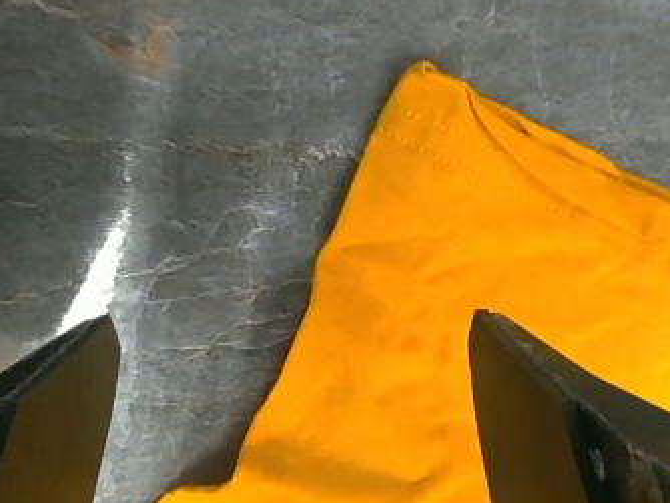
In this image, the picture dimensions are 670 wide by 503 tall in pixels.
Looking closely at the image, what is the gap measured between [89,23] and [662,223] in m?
0.15

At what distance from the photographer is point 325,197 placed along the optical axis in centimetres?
20.5

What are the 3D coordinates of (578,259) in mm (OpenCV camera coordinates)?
(64, 2, 211)

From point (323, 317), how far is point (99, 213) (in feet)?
0.21

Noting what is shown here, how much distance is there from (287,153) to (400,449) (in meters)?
0.08

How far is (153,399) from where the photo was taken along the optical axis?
21.0 centimetres

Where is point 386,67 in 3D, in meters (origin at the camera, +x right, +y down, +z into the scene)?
(0.013, -0.047, 0.200)

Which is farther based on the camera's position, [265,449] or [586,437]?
[265,449]

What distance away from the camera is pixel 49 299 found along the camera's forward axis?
20.2cm

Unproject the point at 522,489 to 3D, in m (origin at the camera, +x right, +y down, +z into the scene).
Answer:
(0.028, 0.035, 0.118)

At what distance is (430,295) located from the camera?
209mm

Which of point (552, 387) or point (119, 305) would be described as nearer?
point (552, 387)

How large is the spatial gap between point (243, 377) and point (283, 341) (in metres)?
0.01

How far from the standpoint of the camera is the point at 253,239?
0.672ft

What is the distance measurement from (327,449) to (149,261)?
6.6 cm

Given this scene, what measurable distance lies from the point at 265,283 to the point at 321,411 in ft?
0.12

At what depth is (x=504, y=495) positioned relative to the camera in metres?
0.13

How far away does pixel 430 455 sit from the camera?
210 mm

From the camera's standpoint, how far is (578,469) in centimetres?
9.5

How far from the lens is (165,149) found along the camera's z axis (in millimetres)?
198
